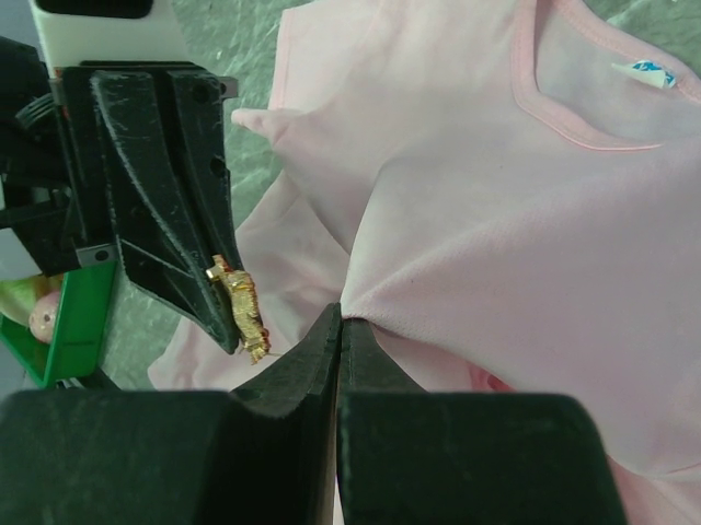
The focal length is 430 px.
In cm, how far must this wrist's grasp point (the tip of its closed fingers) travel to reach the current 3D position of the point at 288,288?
18.7

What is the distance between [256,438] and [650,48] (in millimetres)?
287

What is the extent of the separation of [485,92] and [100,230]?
9.70 inches

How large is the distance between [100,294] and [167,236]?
0.463 meters

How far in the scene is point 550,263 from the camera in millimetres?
205

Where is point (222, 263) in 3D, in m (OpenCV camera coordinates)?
(-0.059, 0.001, 0.185)

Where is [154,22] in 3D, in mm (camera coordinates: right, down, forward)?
(-90, -105, 188)

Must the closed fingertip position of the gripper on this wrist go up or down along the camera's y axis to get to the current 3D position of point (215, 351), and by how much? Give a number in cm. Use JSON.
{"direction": "down", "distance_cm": 7.2}

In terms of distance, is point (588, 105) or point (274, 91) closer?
point (588, 105)

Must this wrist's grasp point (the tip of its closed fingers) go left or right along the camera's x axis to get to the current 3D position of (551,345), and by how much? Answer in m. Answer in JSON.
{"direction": "right", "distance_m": 0.100}

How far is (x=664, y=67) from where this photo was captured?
8.92 inches

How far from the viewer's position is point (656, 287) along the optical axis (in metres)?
0.210

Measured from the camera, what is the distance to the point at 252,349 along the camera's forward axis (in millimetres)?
176

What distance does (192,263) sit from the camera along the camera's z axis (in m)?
0.182

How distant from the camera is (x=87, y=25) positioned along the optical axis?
175 millimetres

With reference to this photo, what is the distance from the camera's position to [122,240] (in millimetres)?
205

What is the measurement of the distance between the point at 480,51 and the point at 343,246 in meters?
0.164

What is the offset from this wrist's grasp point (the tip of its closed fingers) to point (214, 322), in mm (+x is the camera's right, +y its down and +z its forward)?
(-57, 8, 37)

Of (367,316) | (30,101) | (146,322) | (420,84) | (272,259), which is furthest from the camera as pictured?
(146,322)

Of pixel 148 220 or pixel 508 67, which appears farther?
pixel 508 67

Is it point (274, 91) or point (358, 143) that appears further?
point (274, 91)

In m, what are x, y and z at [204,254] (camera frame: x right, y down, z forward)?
(-0.067, -0.003, 0.185)

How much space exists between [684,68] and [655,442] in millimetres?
190

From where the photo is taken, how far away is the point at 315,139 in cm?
32.4

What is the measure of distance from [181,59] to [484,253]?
16.8cm

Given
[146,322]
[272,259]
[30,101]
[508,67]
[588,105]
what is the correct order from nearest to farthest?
[30,101], [588,105], [508,67], [272,259], [146,322]

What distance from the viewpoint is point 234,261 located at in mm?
189
